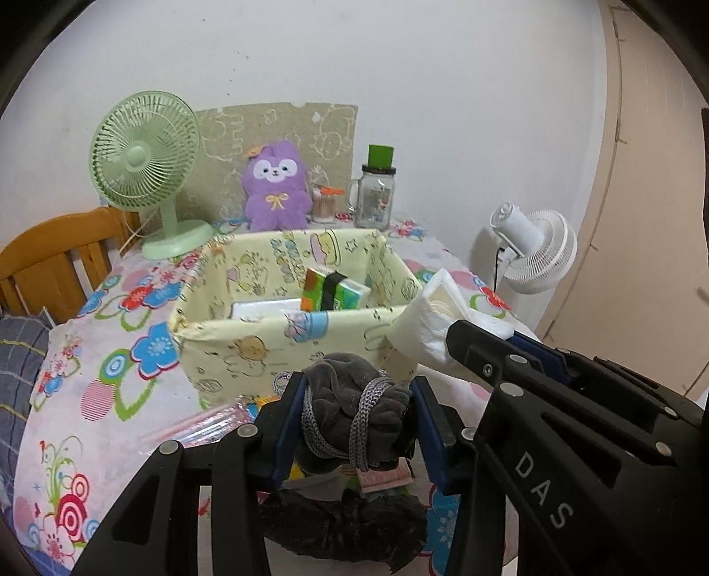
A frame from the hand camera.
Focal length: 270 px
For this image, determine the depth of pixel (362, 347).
Its depth is about 7.8 inches.
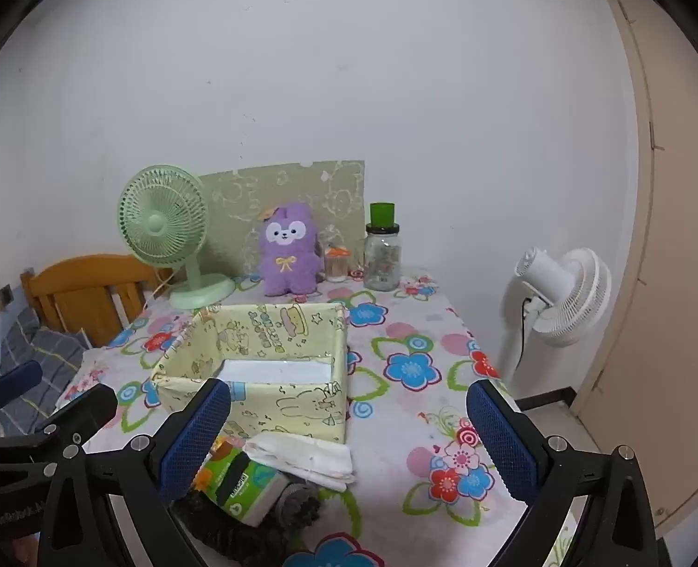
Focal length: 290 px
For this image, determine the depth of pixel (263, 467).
Its depth is about 7.0 inches.
